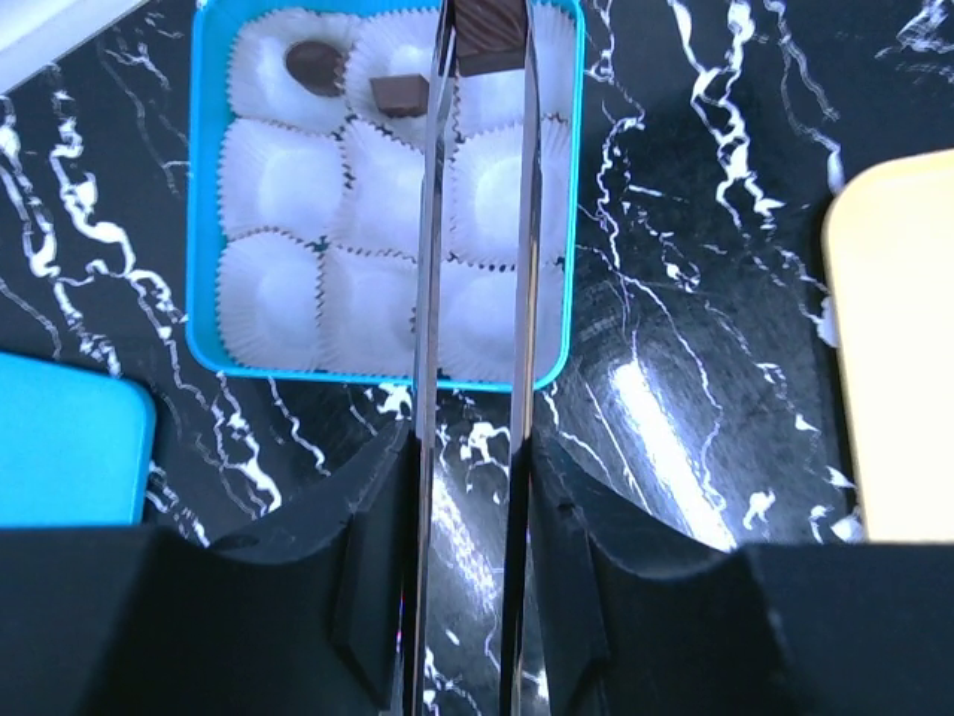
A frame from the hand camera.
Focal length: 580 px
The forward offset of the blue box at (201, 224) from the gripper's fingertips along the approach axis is 15.9 cm.
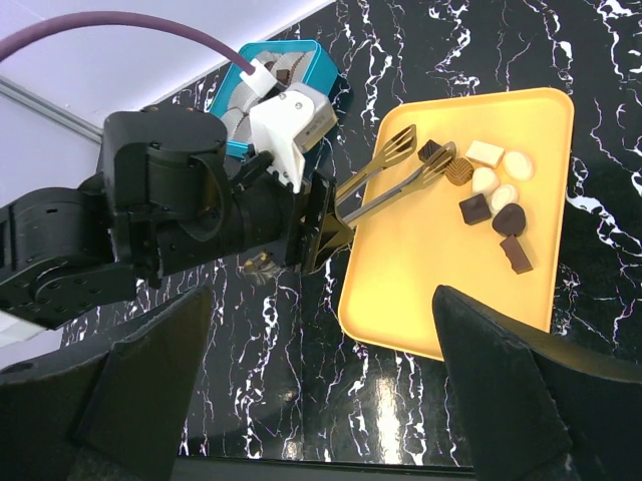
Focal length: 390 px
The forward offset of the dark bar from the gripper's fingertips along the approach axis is 15.6 cm.
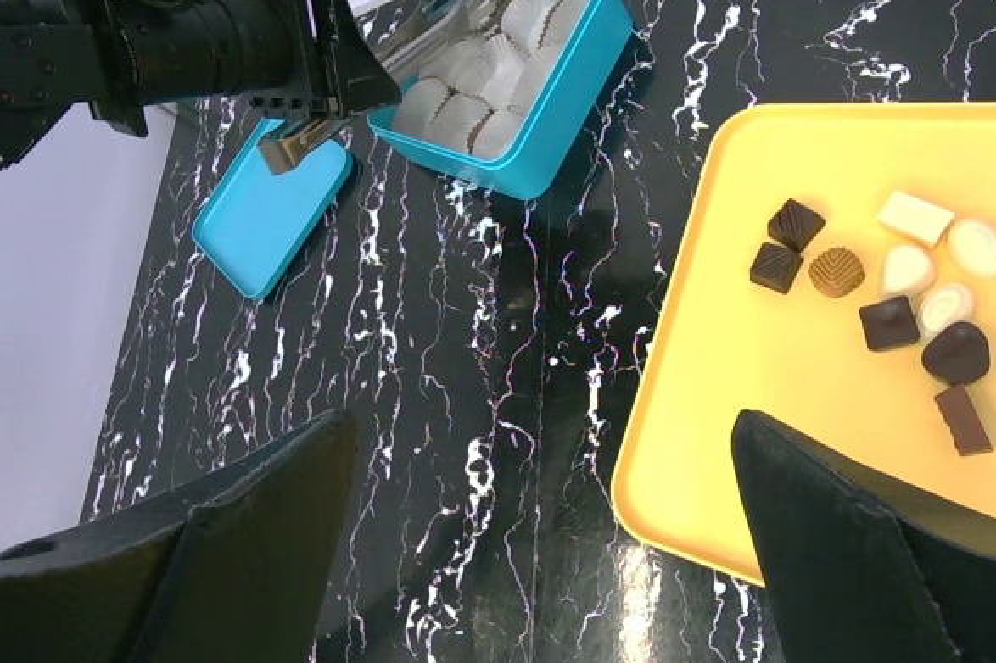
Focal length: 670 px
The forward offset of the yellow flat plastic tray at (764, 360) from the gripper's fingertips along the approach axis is 17.8 cm.
